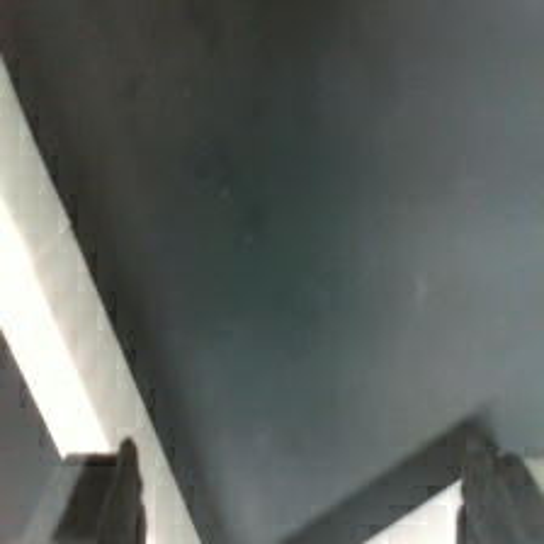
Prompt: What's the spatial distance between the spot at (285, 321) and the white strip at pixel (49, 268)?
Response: 0.095 m

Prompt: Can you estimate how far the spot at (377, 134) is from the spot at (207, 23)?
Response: 0.073 m

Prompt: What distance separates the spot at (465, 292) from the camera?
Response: 0.171 m

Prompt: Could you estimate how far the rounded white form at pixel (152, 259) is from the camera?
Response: Not found

